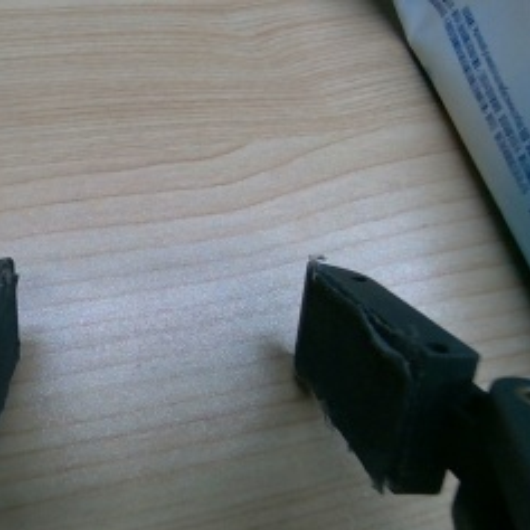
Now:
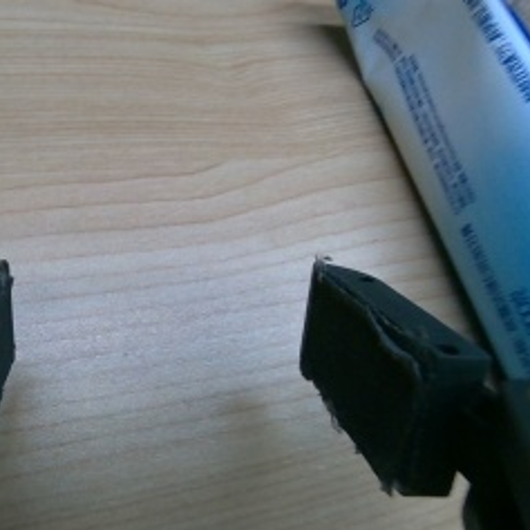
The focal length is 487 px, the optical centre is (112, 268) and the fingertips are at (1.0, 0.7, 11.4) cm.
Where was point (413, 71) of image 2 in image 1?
[468, 26]
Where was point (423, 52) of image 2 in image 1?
[479, 4]
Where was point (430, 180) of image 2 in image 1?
[490, 152]
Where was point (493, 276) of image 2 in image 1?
out of view
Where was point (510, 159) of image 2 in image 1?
out of view
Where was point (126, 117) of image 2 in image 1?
[137, 98]
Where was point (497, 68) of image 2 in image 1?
out of view
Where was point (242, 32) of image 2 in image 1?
out of view
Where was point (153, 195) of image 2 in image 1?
[168, 184]
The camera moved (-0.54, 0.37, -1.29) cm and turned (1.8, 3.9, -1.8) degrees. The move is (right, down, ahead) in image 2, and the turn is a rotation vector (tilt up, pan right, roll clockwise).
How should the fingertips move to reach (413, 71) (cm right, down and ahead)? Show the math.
Same point in image 1: (468, 26)
Lens distortion: small
Without the rotation = (468, 26) rotated by (-1.8, -3.9, 1.8) degrees = (422, 65)
Parallax in x = 422 - 413 = 9 px, too small to triangulate
Depth ≈ 15.8 cm
Right of the camera ≈ 9.9 cm
Down from the camera ≈ -6.5 cm
Offset = (right, down, depth) - fingertips = (9.9, -6.5, 15.8) - (1.0, 0.7, 11.4) = (8.9, -7.2, 4.4) cm
Between the fingers? no
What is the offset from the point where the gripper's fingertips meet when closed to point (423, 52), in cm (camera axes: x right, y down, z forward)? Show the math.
Same point in image 1: (479, 4)
Lens distortion: small
Without the rotation = (479, 4) rotated by (-1.8, -3.9, 1.8) degrees = (432, 46)
Parallax in x = 432 - 423 = 9 px, too small to triangulate
Depth ≈ 15.6 cm
Right of the camera ≈ 10.1 cm
Down from the camera ≈ -7.0 cm
Offset = (right, down, depth) - fingertips = (10.1, -7.0, 15.6) - (1.0, 0.7, 11.4) = (9.1, -7.7, 4.2) cm
Between the fingers? no
